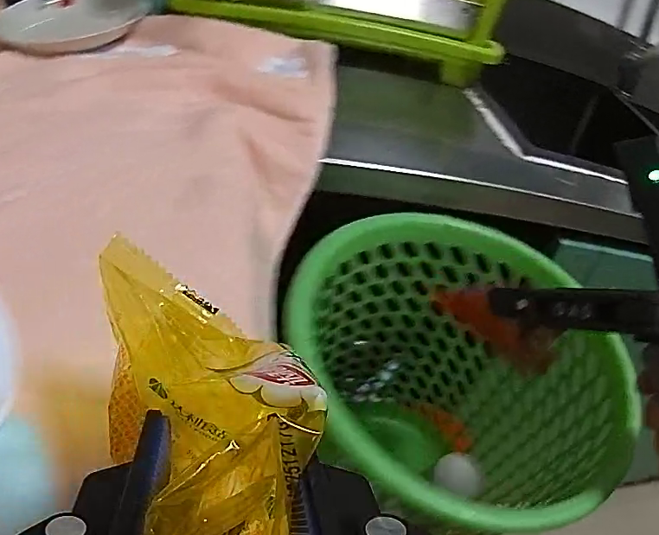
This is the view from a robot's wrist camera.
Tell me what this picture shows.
A gripper holds a crinkled yellow wrapper beside a green plastic basket, with a peach towel and a dark metallic surface nearby.

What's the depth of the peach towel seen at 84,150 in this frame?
Its depth is about 343 mm.

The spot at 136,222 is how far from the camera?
Looks like 299 mm.

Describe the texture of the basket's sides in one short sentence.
The sides are a lattice full of small holes.

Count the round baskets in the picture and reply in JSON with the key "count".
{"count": 1}

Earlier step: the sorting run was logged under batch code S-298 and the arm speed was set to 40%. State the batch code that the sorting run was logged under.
S-298

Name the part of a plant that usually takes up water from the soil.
The roots

